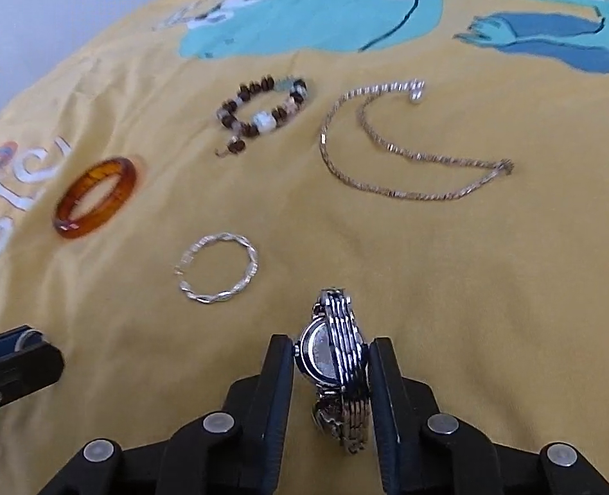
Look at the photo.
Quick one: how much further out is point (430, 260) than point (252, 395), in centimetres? 6.9
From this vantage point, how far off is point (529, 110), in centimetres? 19.8
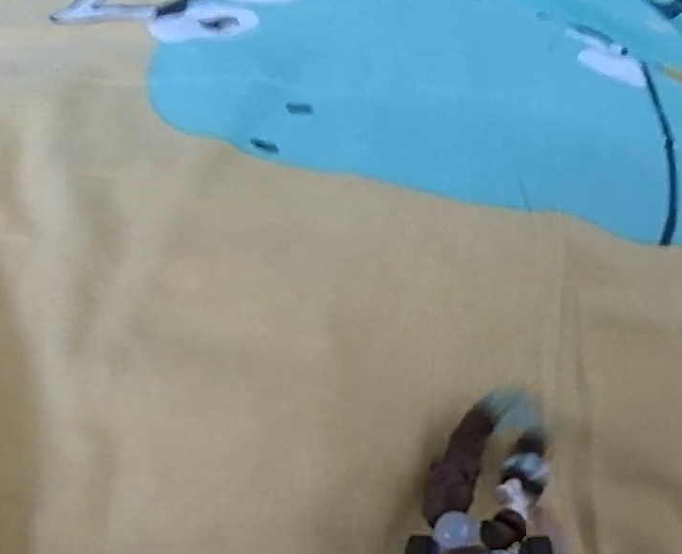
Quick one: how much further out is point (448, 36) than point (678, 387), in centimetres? 17.2
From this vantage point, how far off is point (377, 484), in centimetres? 14.0
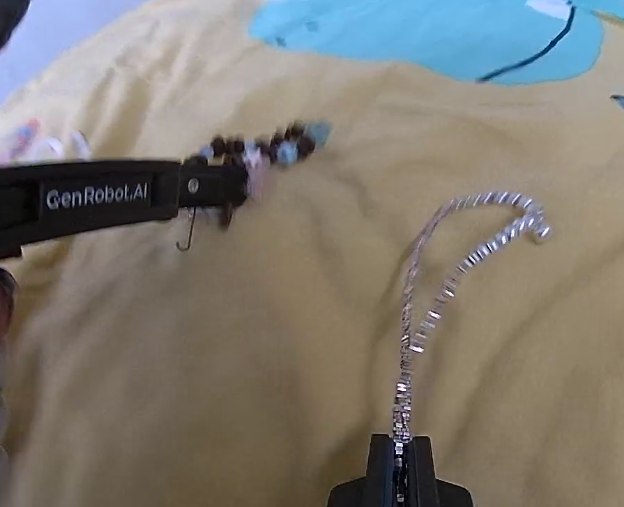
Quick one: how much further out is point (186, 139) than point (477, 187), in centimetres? 8.4
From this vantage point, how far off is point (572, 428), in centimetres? 10.4
